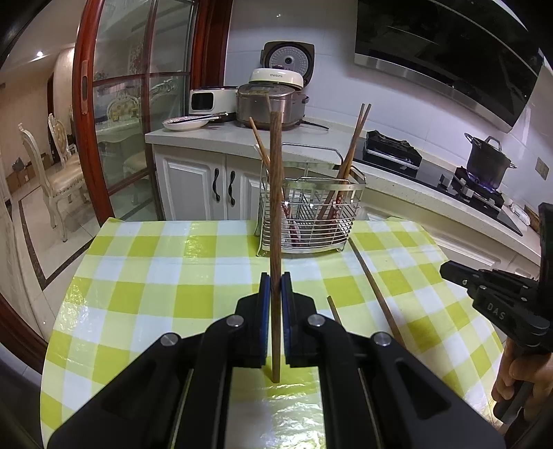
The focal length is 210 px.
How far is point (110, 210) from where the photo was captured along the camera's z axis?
752 mm

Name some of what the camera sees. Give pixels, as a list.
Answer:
- long dark-brown wooden chopstick [275,193]

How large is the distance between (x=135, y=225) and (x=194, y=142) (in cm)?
38.0

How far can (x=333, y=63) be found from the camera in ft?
2.591

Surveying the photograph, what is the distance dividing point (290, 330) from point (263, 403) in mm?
180

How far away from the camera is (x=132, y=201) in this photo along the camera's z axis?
90.9 cm

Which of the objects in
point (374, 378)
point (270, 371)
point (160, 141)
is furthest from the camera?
point (160, 141)

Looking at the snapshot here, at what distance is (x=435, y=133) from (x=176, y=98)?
4.557 ft

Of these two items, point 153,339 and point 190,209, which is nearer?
point 153,339

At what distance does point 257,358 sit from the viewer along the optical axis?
0.064m

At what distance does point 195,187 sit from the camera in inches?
30.46

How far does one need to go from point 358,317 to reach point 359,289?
5.4 cm

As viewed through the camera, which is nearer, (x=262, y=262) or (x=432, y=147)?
(x=262, y=262)

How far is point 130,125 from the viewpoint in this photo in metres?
0.734

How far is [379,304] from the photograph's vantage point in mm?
296

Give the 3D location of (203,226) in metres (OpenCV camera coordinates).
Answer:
(-0.143, -0.002, 0.405)

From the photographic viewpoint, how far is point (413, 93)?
0.720 meters

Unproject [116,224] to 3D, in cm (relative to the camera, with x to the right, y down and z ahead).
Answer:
(-35.2, -0.6, 37.4)
